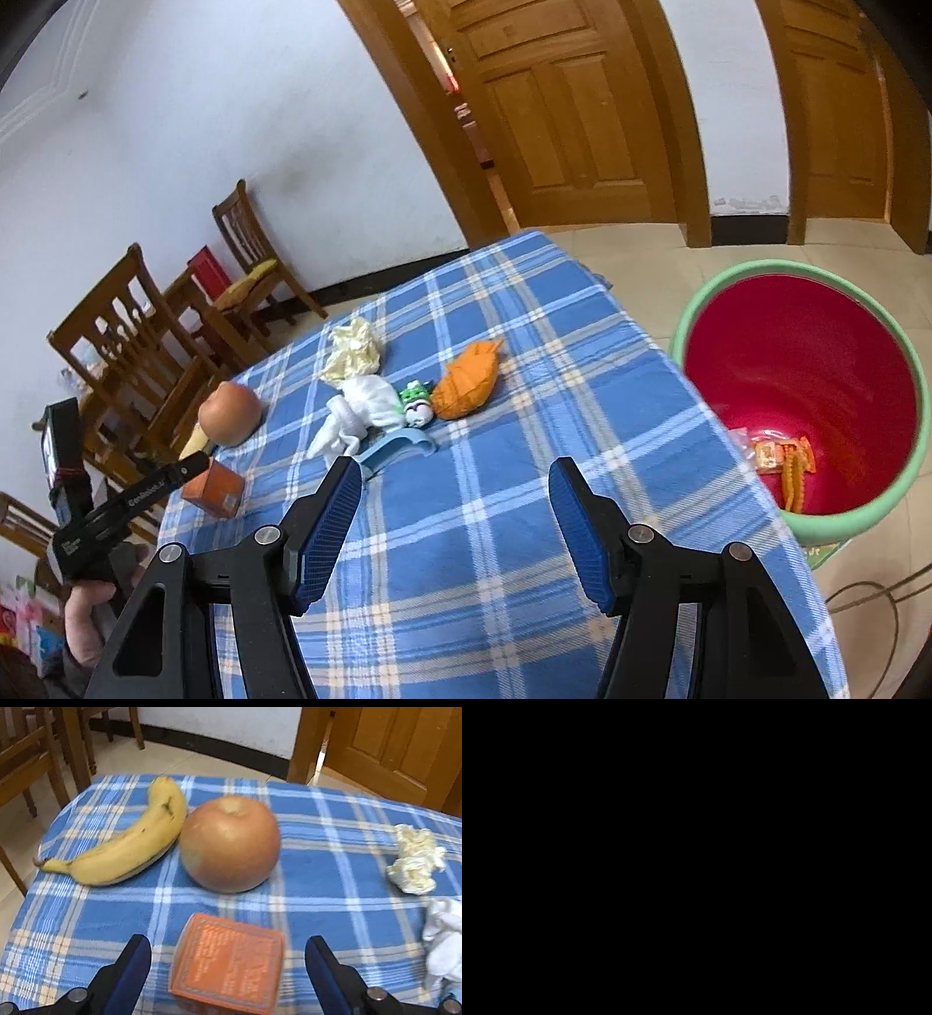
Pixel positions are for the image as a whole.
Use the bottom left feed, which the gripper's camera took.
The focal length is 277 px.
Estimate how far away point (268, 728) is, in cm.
128.0
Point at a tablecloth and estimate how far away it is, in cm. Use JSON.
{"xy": [324, 858], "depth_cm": 24.0}
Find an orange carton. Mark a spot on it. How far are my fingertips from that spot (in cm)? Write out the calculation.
Where the fingertips would meet: pixel (231, 939), depth: about 13.1 cm
Orange carton: pixel (228, 970), depth: about 12.0 cm
Forward = object depth - fingertip depth = 12.0 - 13.1 = -1.1 cm
Right of the fingertips: about -0.1 cm
Down from the fingertips: about 1.2 cm
Total distance = sqrt(forward^2 + right^2 + down^2) = sqrt((-1.1)^2 + (-0.1)^2 + 1.2^2) = 1.6 cm
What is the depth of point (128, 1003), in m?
0.086
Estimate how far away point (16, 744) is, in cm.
57.6
